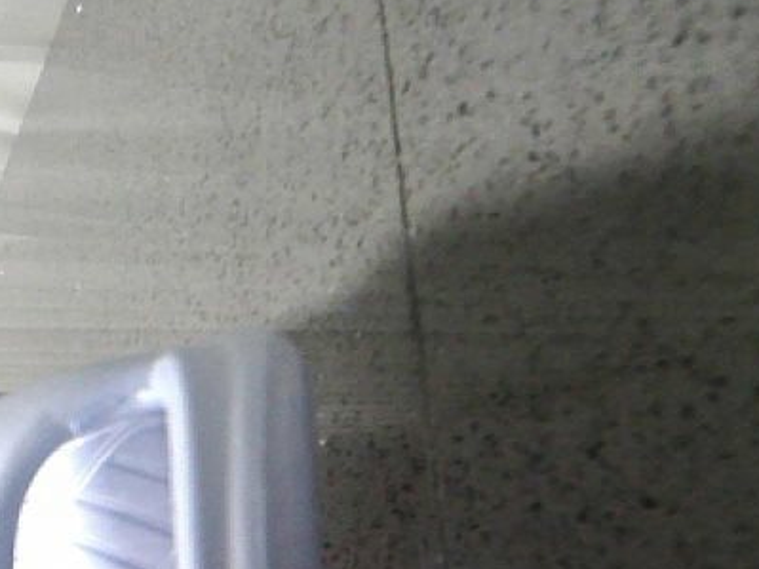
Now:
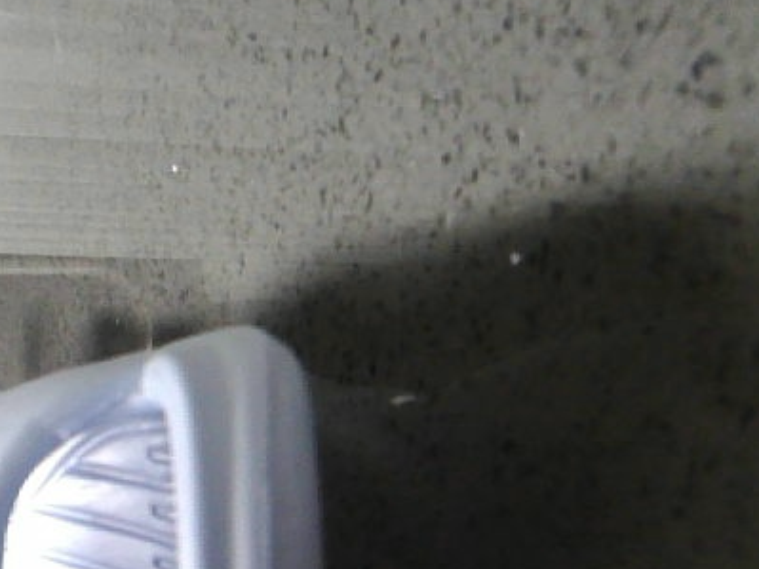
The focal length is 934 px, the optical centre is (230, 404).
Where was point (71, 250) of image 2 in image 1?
hidden
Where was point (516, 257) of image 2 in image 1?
[320, 431]
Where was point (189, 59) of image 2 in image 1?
[161, 305]
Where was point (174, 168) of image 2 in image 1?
hidden
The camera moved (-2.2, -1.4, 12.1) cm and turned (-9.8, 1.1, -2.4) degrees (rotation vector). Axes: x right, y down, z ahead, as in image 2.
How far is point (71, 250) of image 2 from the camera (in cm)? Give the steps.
In image 1: hidden, so can't triangulate
Estimated depth ≈ 39.4 cm
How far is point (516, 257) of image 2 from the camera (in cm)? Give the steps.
In image 1: (320, 431)
Lens distortion: small
Without the rotation = (320, 431) rotated by (9.8, -1.1, 2.4) degrees = (305, 274)
Shift in x = 305 - 516 = -211 px
Pixels from centre = 305 - 230 = 75 px
Depth = (focal length × move right - pixels from centre × move ahead) / shift = (934 × (-2.2) - 75 × 12.1) / (-211) = (-2054.8 - 907.5) / (-211) = -2962.3 / (-211) = 14.0 cm
